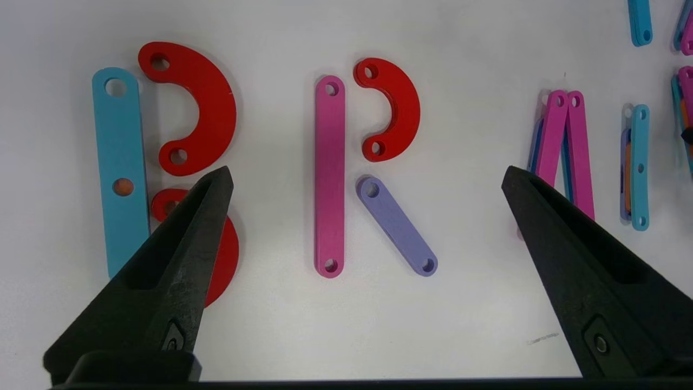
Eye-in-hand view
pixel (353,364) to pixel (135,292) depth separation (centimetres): 17.1
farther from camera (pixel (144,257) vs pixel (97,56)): pixel (97,56)
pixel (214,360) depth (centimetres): 21.0
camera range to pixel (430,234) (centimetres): 26.1
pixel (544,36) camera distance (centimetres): 29.4
